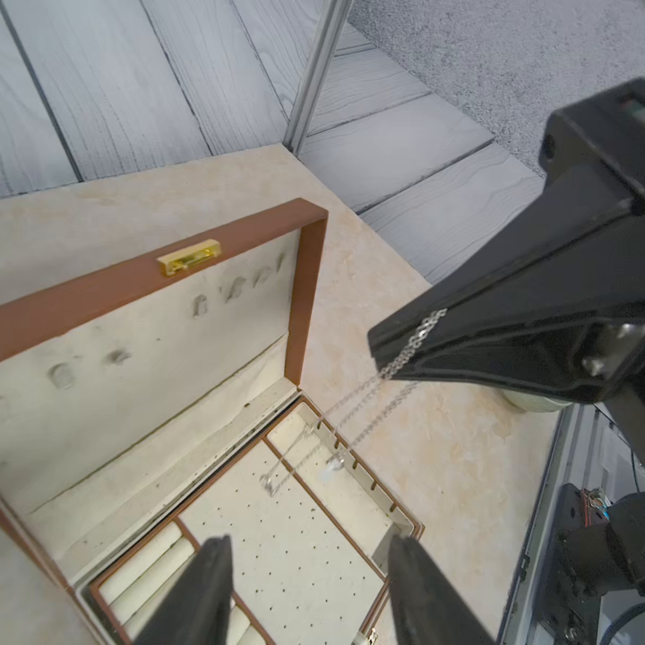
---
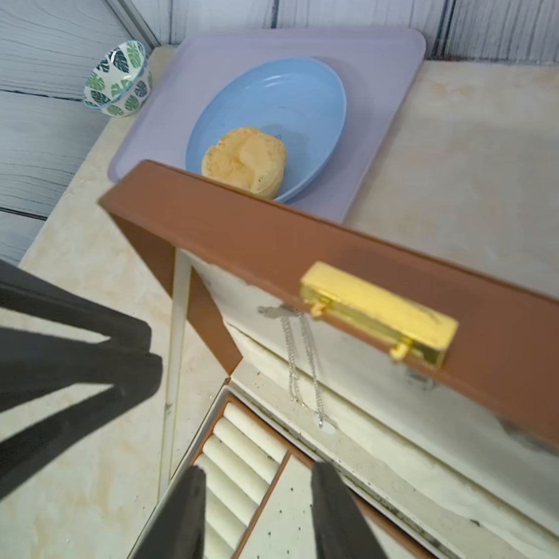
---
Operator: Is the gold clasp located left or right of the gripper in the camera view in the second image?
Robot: Right
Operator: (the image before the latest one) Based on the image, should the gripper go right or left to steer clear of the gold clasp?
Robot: Right
